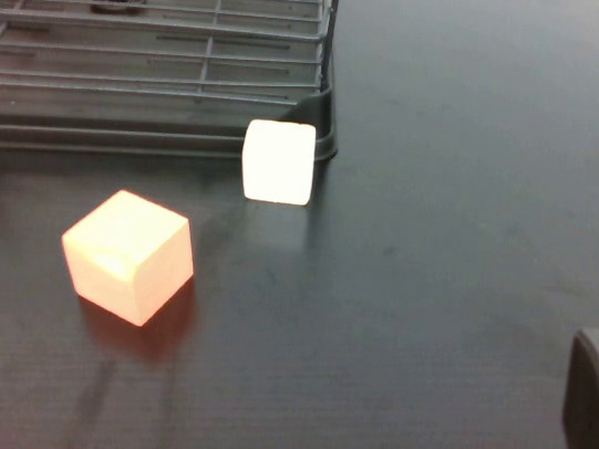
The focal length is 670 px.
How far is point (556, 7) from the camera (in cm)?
57.8
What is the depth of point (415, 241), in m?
0.347
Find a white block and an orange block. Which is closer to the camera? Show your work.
White block: pixel (279, 149), depth ~ 33.8 cm
Orange block: pixel (128, 250), depth ~ 27.5 cm
Comparison: 27.5 < 33.8
Closer to the camera: orange block
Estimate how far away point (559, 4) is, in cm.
58.3
